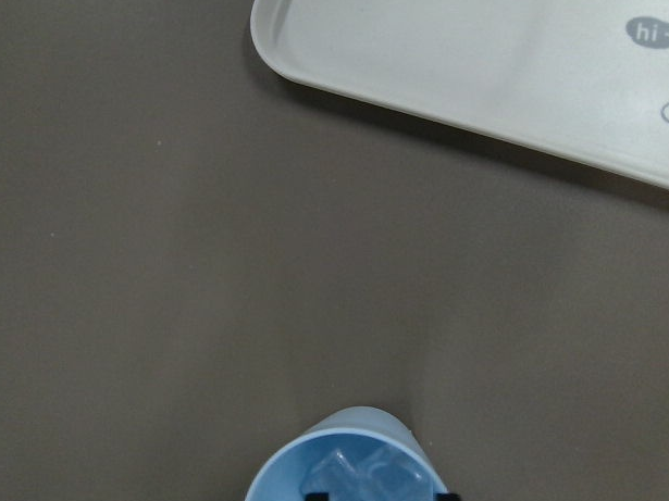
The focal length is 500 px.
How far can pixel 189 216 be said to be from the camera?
10.84 inches

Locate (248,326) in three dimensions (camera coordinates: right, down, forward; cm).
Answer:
(-4.5, 4.0, 26.6)

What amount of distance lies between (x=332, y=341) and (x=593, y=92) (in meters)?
0.18

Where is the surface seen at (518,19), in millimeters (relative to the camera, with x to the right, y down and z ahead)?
(97, -122, 262)

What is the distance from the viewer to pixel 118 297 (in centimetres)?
27.6

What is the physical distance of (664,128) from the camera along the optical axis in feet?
0.81

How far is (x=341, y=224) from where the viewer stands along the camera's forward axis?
0.870 feet

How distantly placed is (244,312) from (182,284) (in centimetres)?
3.8

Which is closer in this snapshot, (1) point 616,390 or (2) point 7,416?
(1) point 616,390

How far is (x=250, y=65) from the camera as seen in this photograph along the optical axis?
279 millimetres

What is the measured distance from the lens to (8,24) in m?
0.30

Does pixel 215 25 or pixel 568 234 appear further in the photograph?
pixel 215 25

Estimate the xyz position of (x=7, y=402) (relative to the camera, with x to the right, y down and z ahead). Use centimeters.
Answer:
(-18.1, 8.4, 27.9)

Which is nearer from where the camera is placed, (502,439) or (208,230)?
(502,439)

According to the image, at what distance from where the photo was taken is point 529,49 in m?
0.26

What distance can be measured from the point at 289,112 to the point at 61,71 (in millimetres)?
139

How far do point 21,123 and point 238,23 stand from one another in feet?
0.46

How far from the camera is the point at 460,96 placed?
0.26 m

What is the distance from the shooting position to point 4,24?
0.982 feet

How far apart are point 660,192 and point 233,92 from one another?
0.748ft

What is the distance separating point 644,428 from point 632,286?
68mm
